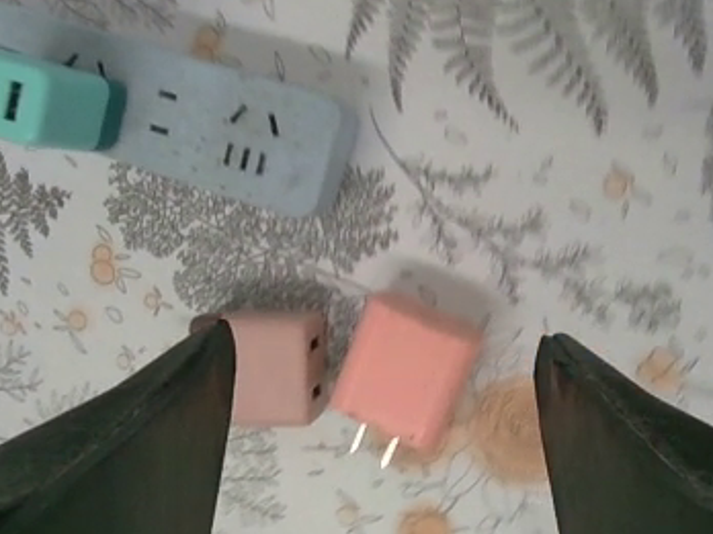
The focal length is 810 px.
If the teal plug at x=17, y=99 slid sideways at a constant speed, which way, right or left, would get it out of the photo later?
right
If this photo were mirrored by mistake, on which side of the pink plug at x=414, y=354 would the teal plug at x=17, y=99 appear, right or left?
right
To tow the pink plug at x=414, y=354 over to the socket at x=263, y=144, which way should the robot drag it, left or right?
left
